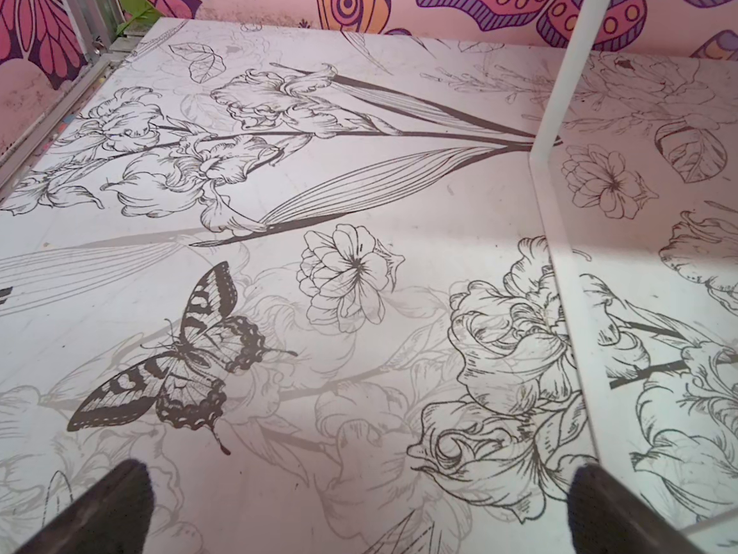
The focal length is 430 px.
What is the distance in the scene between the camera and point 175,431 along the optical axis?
0.578 ft

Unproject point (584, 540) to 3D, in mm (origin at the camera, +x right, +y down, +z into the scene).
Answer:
(44, 50, 93)

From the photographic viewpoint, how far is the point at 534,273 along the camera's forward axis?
0.23m

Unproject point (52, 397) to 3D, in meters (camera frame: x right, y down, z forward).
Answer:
(-0.132, 0.046, 0.181)

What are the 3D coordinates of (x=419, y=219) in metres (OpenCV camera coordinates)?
(0.029, -0.032, 0.247)

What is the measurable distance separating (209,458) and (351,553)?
0.06 m

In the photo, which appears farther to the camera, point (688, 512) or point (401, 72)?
point (401, 72)

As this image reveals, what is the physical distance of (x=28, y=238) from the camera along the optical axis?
0.746 feet

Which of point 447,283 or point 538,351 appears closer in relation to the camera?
point 538,351

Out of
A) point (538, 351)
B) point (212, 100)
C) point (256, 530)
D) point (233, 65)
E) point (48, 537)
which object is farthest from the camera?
point (233, 65)

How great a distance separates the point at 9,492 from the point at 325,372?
4.76 inches

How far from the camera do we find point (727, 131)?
30.9cm

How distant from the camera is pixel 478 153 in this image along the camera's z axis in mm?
284

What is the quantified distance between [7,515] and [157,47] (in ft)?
1.07

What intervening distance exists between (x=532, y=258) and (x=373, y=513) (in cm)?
14.4

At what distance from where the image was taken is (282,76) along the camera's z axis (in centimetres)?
32.9

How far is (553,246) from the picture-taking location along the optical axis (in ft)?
0.79

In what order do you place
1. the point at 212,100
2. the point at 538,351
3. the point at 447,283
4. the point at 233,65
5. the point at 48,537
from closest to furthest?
1. the point at 48,537
2. the point at 538,351
3. the point at 447,283
4. the point at 212,100
5. the point at 233,65

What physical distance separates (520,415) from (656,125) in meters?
0.25

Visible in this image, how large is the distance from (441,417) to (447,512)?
1.28 inches

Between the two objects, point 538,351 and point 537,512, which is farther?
point 538,351

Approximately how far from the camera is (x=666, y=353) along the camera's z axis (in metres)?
0.20

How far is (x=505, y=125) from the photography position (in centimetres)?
30.4
